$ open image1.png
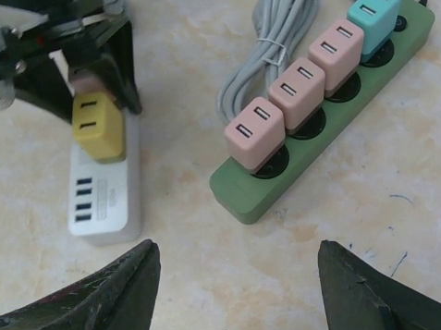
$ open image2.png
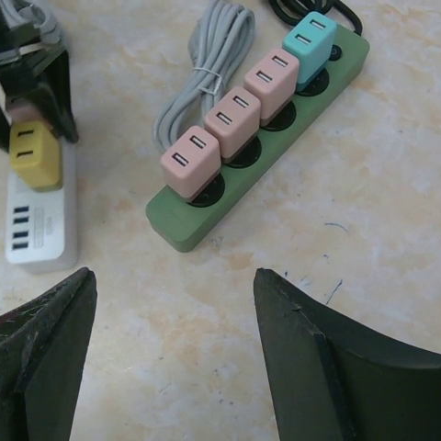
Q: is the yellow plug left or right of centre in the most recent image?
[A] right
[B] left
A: B
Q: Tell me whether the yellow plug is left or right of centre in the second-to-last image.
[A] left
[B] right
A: A
